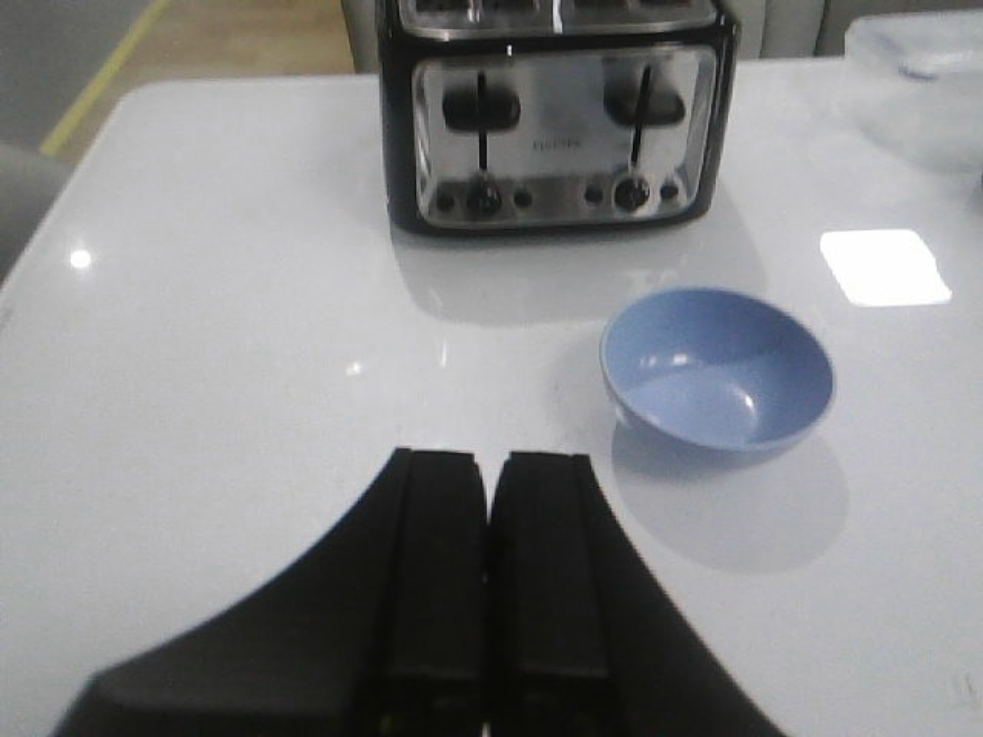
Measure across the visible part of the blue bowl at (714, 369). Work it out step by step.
True size ≈ 13.2 cm
Edges: (602, 336), (830, 401)
Apparent size = sqrt((830 - 602)^2 + (401 - 336)^2) = 237 px
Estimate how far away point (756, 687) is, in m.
0.37
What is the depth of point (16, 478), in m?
0.46
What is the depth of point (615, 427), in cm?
47.8
